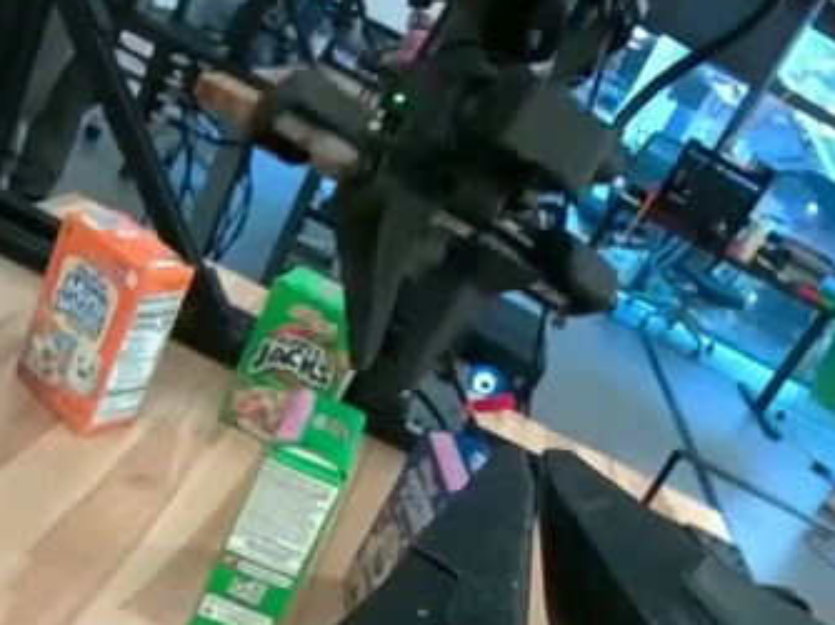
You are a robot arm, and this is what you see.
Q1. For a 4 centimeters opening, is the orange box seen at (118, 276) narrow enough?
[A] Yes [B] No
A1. B

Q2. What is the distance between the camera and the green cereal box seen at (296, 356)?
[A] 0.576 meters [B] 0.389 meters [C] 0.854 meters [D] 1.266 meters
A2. A

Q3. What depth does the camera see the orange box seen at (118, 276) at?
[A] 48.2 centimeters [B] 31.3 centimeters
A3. A

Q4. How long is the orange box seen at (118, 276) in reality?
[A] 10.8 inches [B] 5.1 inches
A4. B

